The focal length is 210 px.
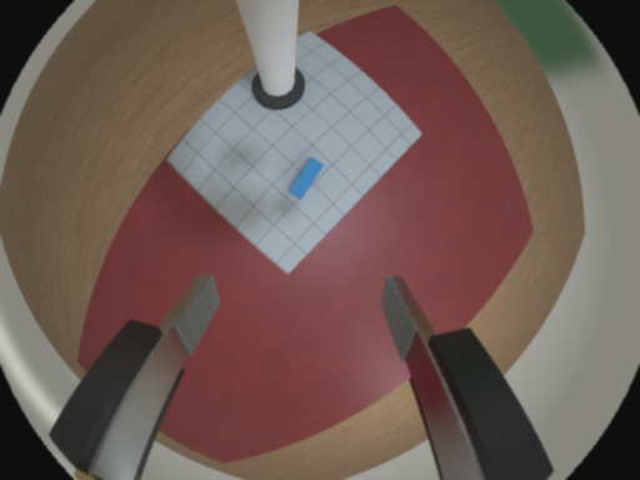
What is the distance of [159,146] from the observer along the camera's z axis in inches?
40.49

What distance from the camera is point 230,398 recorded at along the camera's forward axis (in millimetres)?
417

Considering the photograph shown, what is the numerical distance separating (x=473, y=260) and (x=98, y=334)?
1.050m

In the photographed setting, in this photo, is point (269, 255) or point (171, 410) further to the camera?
point (171, 410)

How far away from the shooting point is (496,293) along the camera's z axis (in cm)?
166.9

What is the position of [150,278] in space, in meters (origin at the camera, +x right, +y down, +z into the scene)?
(-0.344, 0.077, 0.333)

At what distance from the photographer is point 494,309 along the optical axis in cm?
171.8

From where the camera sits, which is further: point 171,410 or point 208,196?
point 171,410

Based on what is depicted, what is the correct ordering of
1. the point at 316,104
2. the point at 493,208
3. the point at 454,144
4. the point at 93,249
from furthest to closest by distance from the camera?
the point at 93,249 > the point at 493,208 > the point at 454,144 > the point at 316,104

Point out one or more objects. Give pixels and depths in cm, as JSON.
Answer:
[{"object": "block", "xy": [305, 178], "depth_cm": 31.9}]

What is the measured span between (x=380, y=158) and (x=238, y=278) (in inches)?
12.99

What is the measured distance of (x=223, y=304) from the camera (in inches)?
14.31

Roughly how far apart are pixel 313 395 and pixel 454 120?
732 mm

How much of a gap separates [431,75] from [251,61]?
125.4cm

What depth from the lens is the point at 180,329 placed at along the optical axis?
0.065m

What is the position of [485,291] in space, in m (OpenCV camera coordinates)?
(0.460, 0.144, 0.455)

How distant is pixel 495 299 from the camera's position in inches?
66.38

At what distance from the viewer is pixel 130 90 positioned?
2.842 feet
